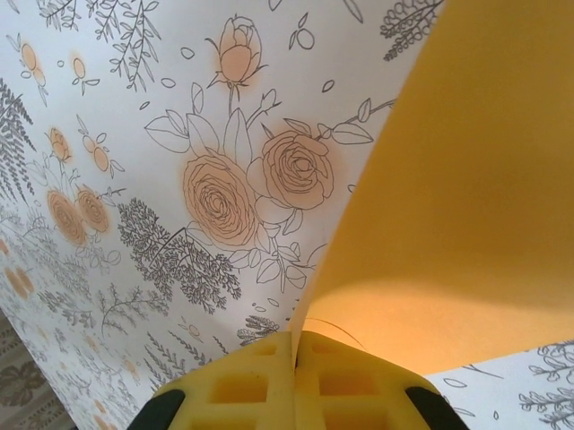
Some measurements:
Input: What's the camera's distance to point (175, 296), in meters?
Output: about 0.189m
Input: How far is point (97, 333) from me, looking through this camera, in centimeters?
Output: about 29.0cm
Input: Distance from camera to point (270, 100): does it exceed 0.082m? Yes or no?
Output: yes
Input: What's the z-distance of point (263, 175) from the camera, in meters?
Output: about 0.120m
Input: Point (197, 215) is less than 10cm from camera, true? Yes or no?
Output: no
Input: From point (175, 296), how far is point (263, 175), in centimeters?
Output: about 10.4cm
